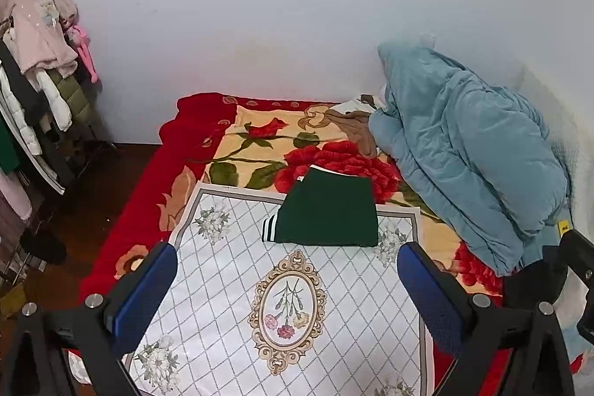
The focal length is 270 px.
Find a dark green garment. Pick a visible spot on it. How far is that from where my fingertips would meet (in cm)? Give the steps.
Where the fingertips would meet: at (283, 233), depth ~ 13.1 cm
Dark green garment: at (328, 208), depth ~ 90.2 cm
Forward = object depth - fingertip depth = 90.2 - 13.1 = 77.1 cm
Right of the fingertips ~ 15.3 cm
Down from the fingertips ~ 11.9 cm
Total distance = sqrt(forward**2 + right**2 + down**2) = sqrt(77.1**2 + 15.3**2 + 11.9**2) = 79.5 cm
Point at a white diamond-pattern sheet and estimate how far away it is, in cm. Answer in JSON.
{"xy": [274, 338], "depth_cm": 60.6}
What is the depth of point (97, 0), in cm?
107.1
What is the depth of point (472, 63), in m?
1.085
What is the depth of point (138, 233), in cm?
84.0
